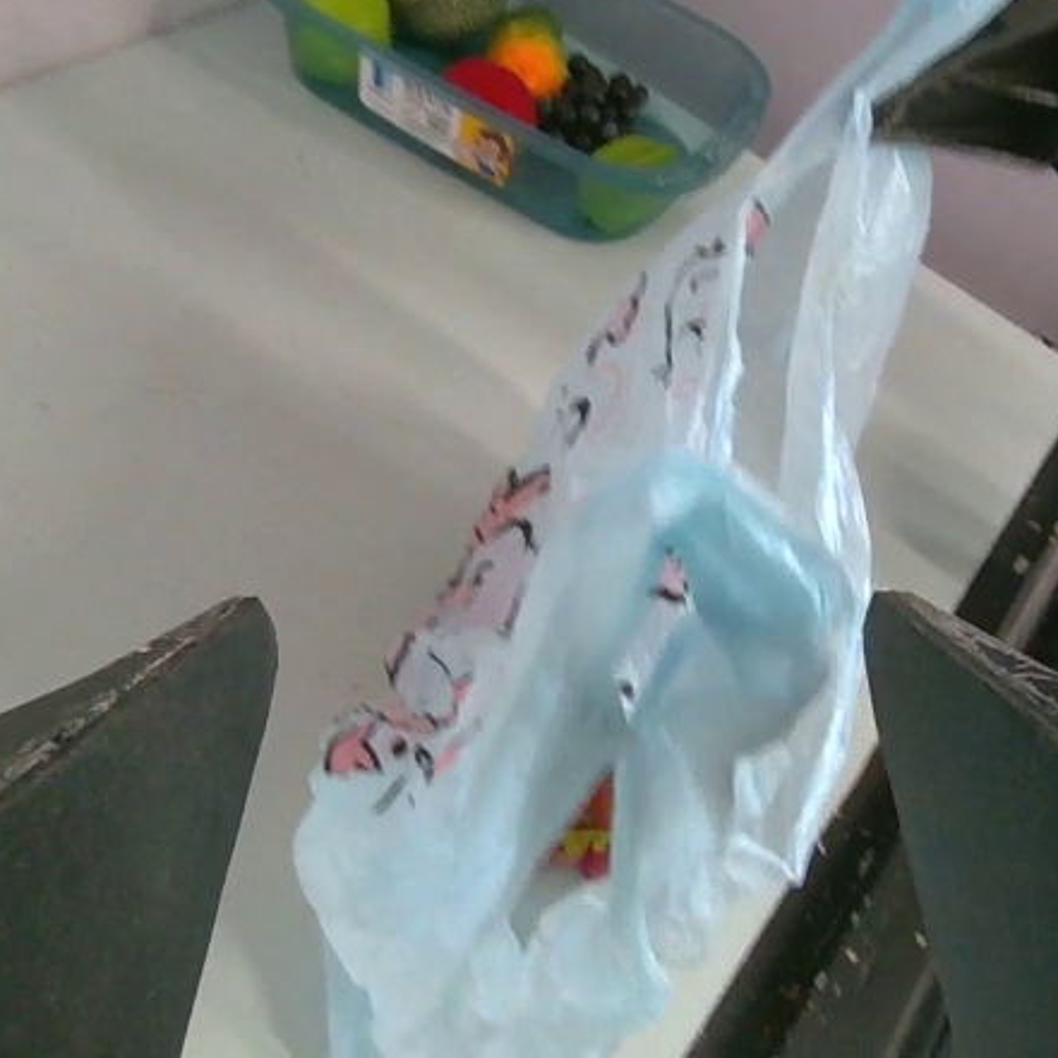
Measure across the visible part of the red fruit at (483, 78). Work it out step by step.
Actual span ≈ 6.4 cm
Edges: (453, 62), (535, 107)
Apparent span = √((535 - 453)² + (107 - 62)²) = 94 px
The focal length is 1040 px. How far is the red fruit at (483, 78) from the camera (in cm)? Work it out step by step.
Depth = focal length × actual span / apparent span = 1040 × 6.4 / 94 = 70.8 cm
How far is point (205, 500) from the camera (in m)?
0.55
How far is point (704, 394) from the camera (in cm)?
29.6
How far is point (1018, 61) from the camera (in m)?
0.32
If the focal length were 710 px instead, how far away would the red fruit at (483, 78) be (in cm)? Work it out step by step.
Depth = focal length × actual span / apparent span = 710 × 6.4 / 94 = 48.3 cm
